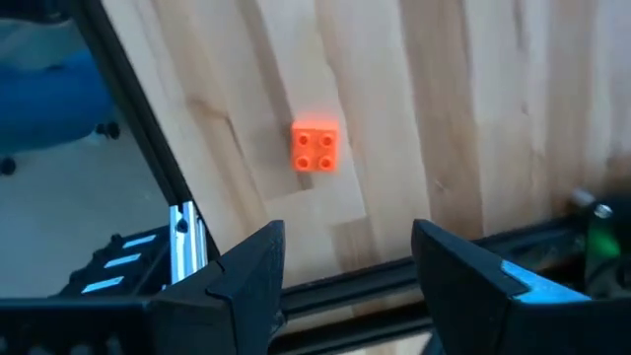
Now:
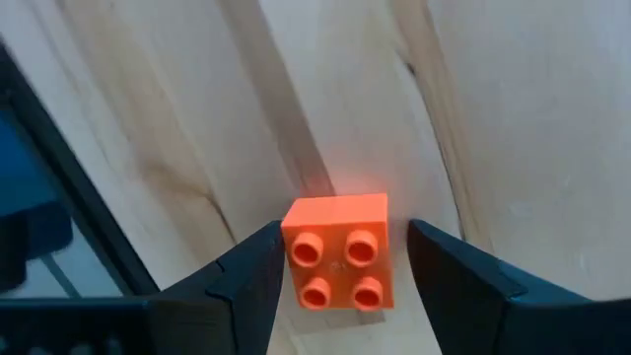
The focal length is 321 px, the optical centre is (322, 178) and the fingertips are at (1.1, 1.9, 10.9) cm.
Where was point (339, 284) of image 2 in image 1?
[315, 155]
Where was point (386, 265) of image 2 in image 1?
[335, 148]
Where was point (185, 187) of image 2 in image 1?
[213, 113]
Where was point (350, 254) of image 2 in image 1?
[322, 142]
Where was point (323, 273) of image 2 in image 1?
[309, 150]
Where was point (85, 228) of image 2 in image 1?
[142, 138]
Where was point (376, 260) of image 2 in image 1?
[331, 145]
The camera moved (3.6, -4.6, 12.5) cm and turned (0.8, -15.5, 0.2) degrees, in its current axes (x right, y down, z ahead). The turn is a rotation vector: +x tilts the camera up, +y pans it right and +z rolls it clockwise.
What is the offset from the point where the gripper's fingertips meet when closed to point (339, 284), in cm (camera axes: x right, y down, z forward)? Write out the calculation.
Match in image 1: (315, 155)
Lens distortion: small
Without the rotation = (315, 155) rotated by (-0.8, 15.5, -0.2) degrees = (403, 159)
Parallax in y = 159 − 284 = -125 px
Pixels from centre = 159 − 178 = -19 px
Depth = (focal length × move down − pixels from centre × move ahead) / parallax = (321 × (-4.6) − (-19) × 12.5) / (-125) = (-1476.6 − (-237.5)) / (-125) = -1239.1 / (-125) = 9.9 cm
Right of the camera = (x − centre x) × depth / focal length = (339 − 322) × 9.9 / 321 = 0.5 cm
Down from the camera = (y − centre y) × depth / focal length = (284 − 178) × 9.9 / 321 = 3.3 cm
Offset = (right, down, depth) − fingertips = (0.5, 3.3, 9.9) − (1.1, 1.9, 10.9) = (-0.6, 1.4, -1.0) cm
Is that point where the fingertips would close? yes
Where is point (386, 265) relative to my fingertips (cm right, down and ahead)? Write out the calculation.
Match in image 1: (335, 148)
Lens distortion: small
Without the rotation = (335, 148) rotated by (-0.8, 15.5, -0.2) degrees = (425, 151)
Parallax in y = 151 − 265 = -114 px
Pixels from centre = 151 − 178 = -27 px
Depth = (focal length × move down − pixels from centre × move ahead) / parallax = (321 × (-4.6) − (-27) × 12.5) / (-114) = (-1476.6 − (-337.5)) / (-114) = -1139.1 / (-114) = 10.0 cm
Right of the camera = (x − centre x) × depth / focal length = (386 − 322) × 10.0 / 321 = 2.0 cm
Down from the camera = (y − centre y) × depth / focal length = (265 − 178) × 10.0 / 321 = 2.7 cm
Offset = (right, down, depth) − fingertips = (2.0, 2.7, 10.0) − (1.1, 1.9, 10.9) = (0.9, 0.8, -0.9) cm
Is that point where the fingertips would close? yes
